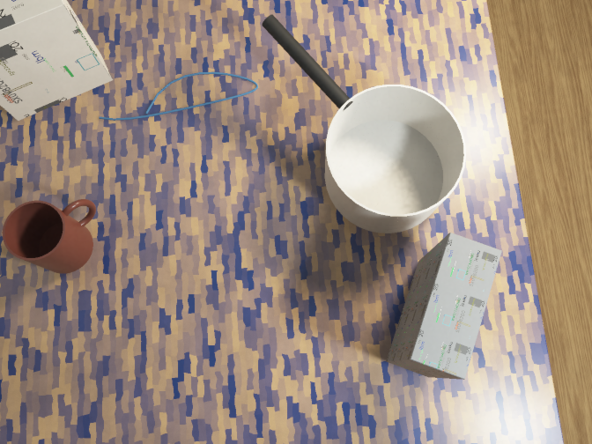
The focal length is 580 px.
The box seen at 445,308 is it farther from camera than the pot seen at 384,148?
No
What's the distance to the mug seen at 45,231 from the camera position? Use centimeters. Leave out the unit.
90.8
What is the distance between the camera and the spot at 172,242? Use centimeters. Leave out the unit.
90.7
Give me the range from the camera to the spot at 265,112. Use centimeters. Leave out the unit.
96.0
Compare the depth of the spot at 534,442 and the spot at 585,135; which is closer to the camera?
spot at 534,442
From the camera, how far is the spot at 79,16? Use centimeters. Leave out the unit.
100.6
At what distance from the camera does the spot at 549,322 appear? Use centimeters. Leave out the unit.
161.9
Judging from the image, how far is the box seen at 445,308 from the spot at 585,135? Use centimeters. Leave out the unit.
134.3
